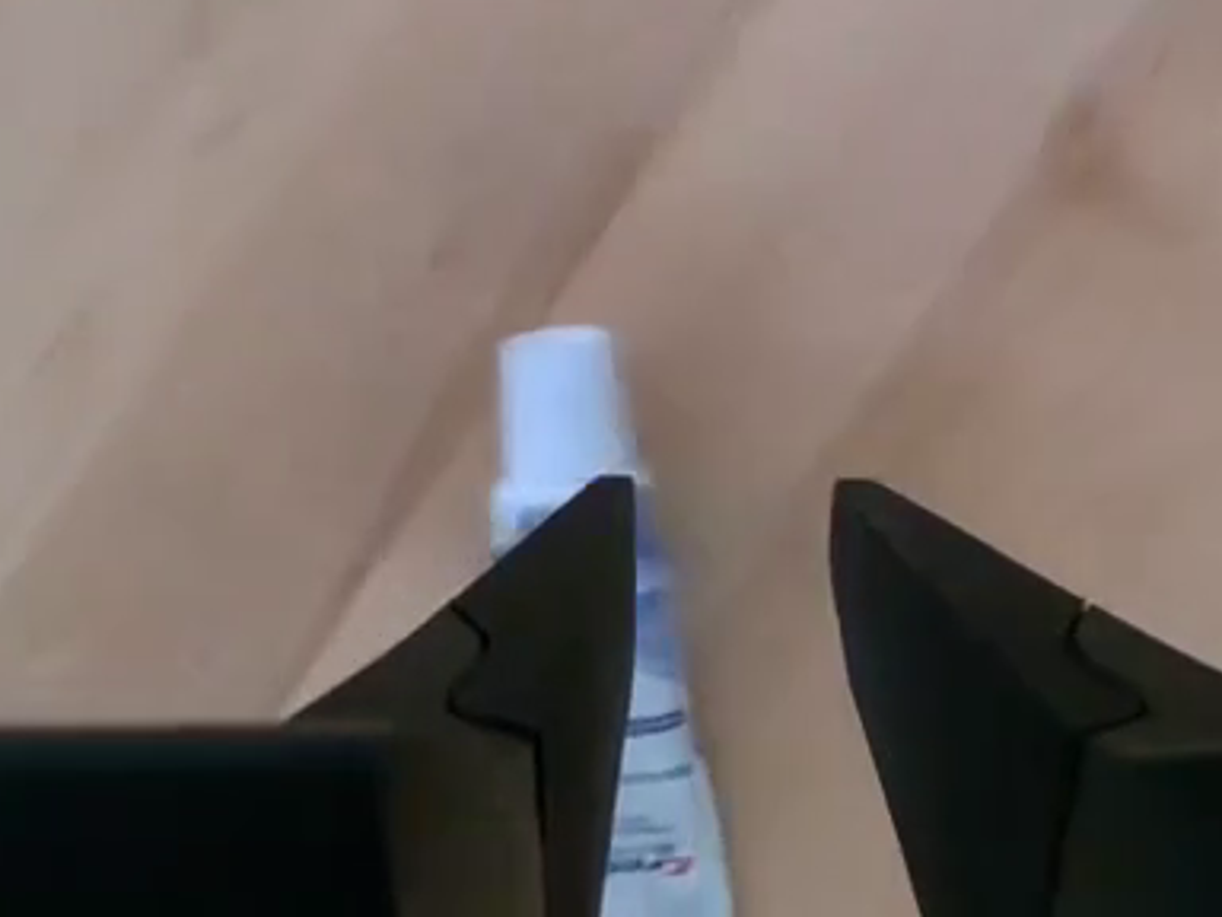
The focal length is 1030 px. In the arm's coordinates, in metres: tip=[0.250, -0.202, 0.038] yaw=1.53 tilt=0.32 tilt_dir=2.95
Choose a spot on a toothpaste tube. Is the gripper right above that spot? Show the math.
Toothpaste tube: pixel (568, 444)
Spot straight below the gripper: (697, 469)
Offset right in the image: about -0.019 m
Offset up in the image: about 0.005 m
Image right, in the arm's axes = (cos(yaw), sin(yaw)) = (cos(1.53), sin(1.53)) = (0.041, 0.999)
Image up, in the arm's axes = (-sin(yaw), cos(yaw)) = (-0.999, 0.041)
Move = offset right * image right + offset up * image up = -0.019 * (0.041, 0.999) + 0.005 * (-0.999, 0.041) = (-0.006, -0.019) m
Target = tip + move = (0.250, -0.202) + (-0.006, -0.019) = (0.244, -0.221) m
Distance to move = sqrt((-0.006)^2 + (-0.019)^2) = 0.01992 m
Lined up (within 0.02 m)? 0.01992 < 0.02, so yes
